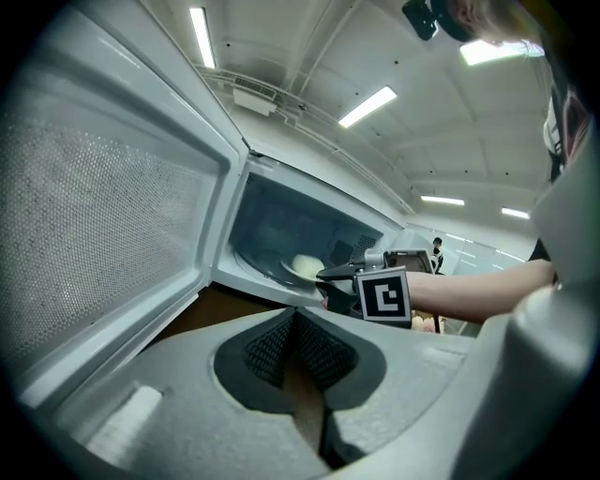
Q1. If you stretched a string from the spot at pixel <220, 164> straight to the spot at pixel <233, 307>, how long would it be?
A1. 22.7 centimeters.

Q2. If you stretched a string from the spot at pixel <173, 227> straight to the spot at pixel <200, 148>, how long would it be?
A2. 8.2 centimeters.

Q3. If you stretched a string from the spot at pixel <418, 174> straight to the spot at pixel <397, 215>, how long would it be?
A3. 150.0 centimeters.

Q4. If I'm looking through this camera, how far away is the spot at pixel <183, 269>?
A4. 15.2 centimeters.

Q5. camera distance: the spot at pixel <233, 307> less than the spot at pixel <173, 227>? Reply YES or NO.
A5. NO.

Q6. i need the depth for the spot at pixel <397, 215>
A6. 430.2 centimeters.

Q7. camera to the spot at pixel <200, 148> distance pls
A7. 10.3 centimeters.

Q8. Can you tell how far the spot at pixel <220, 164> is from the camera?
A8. 14.4 centimeters.

